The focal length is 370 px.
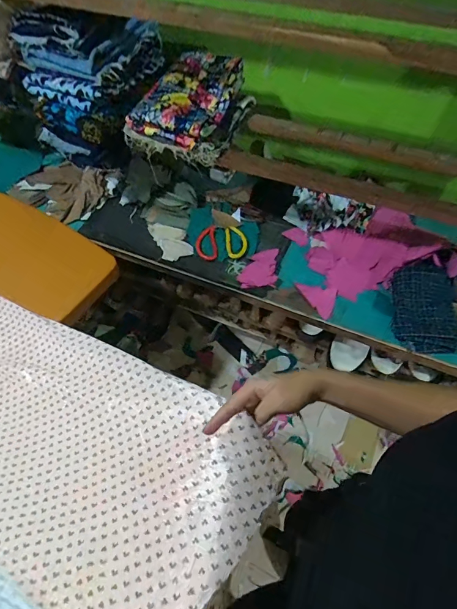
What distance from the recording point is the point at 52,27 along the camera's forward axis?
74.7cm

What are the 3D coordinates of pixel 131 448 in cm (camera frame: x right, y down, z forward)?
(-12.7, 19.0, 47.2)

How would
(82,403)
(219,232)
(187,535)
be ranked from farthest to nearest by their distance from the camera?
(219,232) > (82,403) > (187,535)

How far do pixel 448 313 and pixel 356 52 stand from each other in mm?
567

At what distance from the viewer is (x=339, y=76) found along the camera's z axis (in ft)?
2.917

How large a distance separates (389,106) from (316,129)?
0.233m

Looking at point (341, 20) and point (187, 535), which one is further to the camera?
point (341, 20)

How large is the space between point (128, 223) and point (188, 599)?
35.85 inches

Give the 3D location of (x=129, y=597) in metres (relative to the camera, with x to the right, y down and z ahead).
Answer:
(-0.098, 0.290, 0.347)

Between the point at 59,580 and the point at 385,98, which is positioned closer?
the point at 59,580

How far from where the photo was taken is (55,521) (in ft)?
1.414

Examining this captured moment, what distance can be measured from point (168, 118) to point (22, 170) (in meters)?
0.655

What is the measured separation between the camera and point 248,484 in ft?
1.297

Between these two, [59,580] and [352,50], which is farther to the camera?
[352,50]

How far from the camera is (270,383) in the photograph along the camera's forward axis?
434mm

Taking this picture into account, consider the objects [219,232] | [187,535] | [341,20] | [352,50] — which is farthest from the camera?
[219,232]

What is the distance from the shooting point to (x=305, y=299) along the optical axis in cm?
90.1

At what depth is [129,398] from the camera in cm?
50.8

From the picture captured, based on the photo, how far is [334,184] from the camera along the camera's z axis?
74.9cm

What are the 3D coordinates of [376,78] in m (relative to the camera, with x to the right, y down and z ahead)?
(0.322, -0.492, 0.878)

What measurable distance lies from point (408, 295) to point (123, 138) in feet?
2.386

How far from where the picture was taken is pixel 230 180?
1118 millimetres

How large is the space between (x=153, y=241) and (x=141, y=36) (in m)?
0.443
